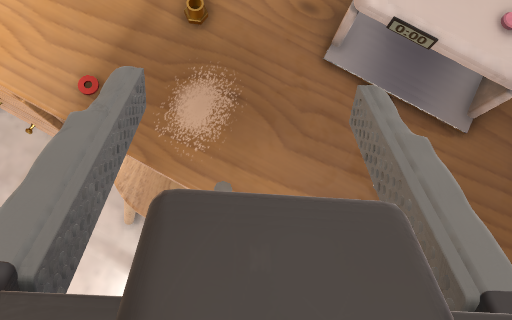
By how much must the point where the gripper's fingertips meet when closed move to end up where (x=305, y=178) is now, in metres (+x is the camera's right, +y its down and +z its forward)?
(0.060, 0.047, 0.333)

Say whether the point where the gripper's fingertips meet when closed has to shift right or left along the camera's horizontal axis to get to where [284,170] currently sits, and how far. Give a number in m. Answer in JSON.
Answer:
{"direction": "right", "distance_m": 0.036}

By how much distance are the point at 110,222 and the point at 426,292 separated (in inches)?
50.23

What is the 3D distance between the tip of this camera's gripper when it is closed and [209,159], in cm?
33.4

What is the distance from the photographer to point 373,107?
0.148 meters

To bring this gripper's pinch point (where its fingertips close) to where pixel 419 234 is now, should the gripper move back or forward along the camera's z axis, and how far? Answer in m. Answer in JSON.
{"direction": "back", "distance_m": 0.063}

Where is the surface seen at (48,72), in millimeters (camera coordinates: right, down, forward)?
(-245, -104, 504)

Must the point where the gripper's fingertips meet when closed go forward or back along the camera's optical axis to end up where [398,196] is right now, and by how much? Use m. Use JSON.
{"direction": "back", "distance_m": 0.049}

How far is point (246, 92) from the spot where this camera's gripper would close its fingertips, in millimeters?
355

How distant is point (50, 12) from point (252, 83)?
0.859 feet

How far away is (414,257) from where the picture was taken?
0.147ft

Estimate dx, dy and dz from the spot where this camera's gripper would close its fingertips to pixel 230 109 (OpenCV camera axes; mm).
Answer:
(-29, -35, 344)

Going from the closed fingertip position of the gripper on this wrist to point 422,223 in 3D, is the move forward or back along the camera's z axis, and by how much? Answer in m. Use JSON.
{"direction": "back", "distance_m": 0.064}

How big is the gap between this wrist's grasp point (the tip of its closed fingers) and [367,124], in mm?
47

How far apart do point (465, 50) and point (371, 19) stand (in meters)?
0.151

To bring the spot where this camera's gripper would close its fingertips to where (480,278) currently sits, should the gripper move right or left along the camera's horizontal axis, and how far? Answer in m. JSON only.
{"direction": "right", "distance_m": 0.047}

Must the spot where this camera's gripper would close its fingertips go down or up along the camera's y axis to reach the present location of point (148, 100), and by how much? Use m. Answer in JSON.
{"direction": "up", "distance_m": 0.046}

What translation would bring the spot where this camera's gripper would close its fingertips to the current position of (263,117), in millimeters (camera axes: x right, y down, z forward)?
(11, -26, 345)

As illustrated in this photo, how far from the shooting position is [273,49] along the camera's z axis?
532 millimetres

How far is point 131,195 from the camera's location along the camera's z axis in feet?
2.645
